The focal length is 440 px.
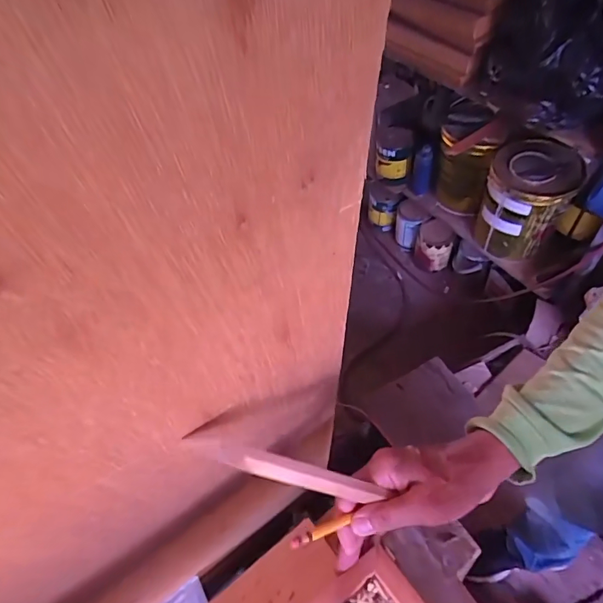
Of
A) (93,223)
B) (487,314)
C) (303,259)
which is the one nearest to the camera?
(93,223)

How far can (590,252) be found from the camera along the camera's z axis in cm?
146.1

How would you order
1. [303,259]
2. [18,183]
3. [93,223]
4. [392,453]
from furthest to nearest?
[392,453]
[303,259]
[93,223]
[18,183]

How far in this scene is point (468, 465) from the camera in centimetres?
36.0

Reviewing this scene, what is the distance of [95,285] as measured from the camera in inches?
6.36

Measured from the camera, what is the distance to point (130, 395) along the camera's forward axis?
232 millimetres

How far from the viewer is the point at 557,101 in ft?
3.979

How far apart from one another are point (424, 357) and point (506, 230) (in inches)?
25.80

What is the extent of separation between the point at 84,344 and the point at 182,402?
0.368 ft

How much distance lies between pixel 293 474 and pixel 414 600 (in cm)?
16.9

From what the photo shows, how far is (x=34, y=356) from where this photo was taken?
168 mm

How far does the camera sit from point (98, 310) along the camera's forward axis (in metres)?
0.172

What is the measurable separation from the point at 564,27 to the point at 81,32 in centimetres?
144.3

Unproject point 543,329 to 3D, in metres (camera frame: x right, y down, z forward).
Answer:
(0.915, 0.107, 1.658)

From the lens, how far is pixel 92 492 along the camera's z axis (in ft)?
0.952

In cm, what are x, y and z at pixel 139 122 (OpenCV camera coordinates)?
(-4.7, -5.2, 12.8)

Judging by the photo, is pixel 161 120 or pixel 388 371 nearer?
pixel 161 120

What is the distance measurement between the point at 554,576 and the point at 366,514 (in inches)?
41.59

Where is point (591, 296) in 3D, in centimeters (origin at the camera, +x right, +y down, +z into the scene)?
(94.7, -1.6, 143.3)

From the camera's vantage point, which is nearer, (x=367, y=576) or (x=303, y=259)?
(x=303, y=259)

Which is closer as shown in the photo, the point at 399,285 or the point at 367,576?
the point at 367,576

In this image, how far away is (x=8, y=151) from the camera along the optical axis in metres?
0.111

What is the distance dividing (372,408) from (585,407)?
1107 mm
